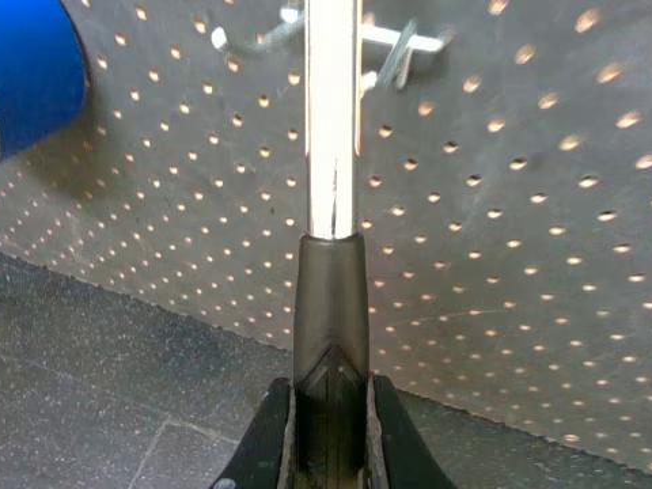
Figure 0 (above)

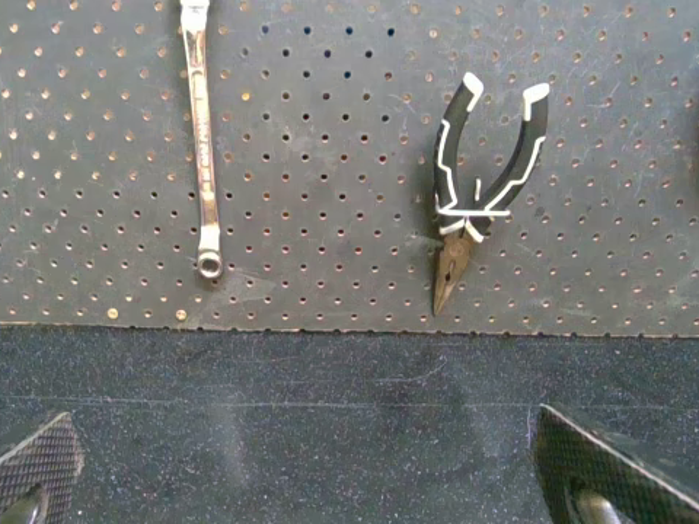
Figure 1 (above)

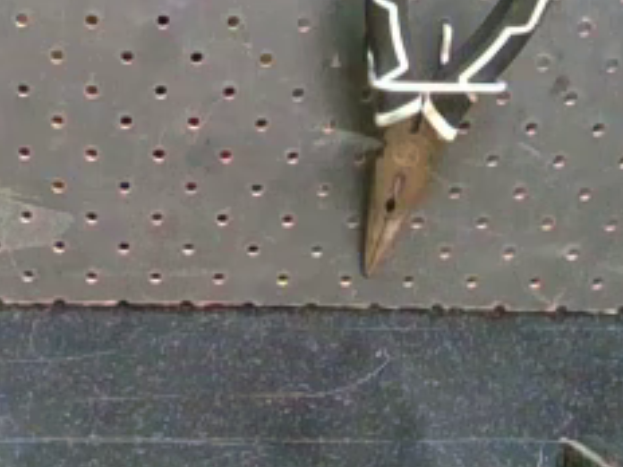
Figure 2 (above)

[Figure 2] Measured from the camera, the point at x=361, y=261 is 368 mm away.
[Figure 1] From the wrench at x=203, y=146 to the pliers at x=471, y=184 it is 181 mm.
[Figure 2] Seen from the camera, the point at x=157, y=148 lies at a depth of 332 mm.
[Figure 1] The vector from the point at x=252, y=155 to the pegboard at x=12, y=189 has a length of 170 mm.
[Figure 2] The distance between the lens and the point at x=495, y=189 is 366 mm.
